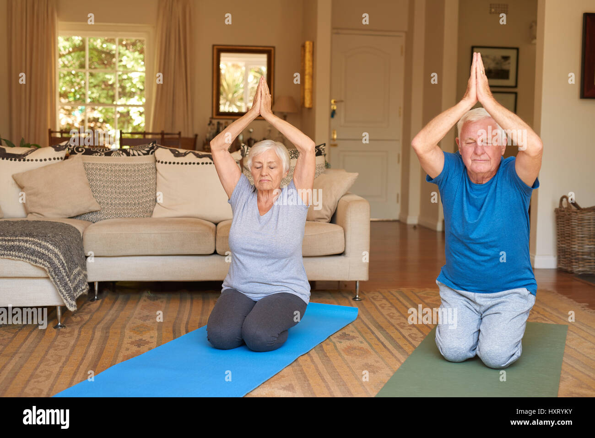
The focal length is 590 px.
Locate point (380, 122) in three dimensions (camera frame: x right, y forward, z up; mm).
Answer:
(1046, 7480, 1210)

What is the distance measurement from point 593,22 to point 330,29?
2867 millimetres

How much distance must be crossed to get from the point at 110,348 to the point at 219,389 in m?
0.74

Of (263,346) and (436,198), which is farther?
(436,198)

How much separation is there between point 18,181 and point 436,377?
9.35 feet

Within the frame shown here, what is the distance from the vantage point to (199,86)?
24.8 feet

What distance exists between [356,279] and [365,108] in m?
4.29

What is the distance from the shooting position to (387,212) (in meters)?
7.65

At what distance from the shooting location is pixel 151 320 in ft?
10.1

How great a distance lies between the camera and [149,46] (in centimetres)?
750

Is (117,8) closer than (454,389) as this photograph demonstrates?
No

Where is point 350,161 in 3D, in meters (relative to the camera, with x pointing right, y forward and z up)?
(0.67, 7.43, 0.72)

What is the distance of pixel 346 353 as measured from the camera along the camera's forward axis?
2.57 meters

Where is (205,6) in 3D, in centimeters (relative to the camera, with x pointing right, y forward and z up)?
(-116, 746, 267)

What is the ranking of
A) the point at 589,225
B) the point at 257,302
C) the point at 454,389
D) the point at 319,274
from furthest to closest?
the point at 589,225
the point at 319,274
the point at 257,302
the point at 454,389

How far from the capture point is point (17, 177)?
3.75 m

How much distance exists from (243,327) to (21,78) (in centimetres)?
598

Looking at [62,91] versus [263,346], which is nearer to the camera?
[263,346]

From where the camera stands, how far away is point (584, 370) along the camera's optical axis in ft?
7.86

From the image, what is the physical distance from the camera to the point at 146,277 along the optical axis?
3426 mm

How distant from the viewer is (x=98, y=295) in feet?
11.5

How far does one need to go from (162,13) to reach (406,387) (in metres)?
6.35

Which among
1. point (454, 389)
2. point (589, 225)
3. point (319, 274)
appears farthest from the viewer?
point (589, 225)
